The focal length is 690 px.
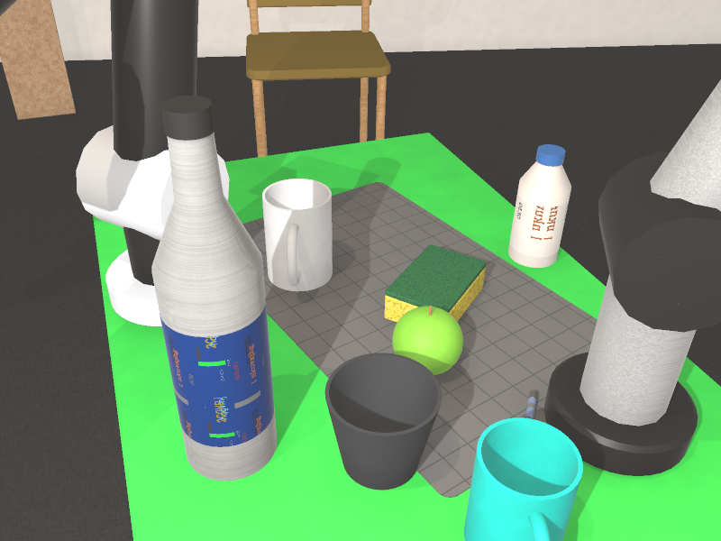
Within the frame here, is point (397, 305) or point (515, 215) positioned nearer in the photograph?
point (397, 305)

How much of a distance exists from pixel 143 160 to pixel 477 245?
41.1 centimetres

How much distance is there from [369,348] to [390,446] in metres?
0.19

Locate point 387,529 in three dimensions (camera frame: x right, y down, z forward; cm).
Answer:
(2.1, 19.6, 52.1)

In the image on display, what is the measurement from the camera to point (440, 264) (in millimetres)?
751

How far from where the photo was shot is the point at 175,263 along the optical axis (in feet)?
1.48

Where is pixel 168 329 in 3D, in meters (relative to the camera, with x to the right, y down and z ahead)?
(-0.133, 0.041, 0.481)

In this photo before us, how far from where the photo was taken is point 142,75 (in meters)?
0.61

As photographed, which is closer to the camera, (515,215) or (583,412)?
(583,412)

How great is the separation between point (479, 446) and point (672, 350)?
0.17 meters

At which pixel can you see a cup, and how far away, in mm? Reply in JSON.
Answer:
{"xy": [382, 408], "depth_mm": 588}

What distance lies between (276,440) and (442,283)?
0.25 m

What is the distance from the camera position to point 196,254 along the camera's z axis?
0.45 meters

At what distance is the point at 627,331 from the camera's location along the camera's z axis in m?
0.52

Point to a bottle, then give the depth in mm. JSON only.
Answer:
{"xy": [213, 307], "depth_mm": 459}

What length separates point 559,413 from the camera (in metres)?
0.58

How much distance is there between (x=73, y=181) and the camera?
7.988 ft

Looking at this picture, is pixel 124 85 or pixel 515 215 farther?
pixel 515 215

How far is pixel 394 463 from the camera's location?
1.717ft

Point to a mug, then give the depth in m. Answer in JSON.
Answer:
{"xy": [298, 233], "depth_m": 0.727}
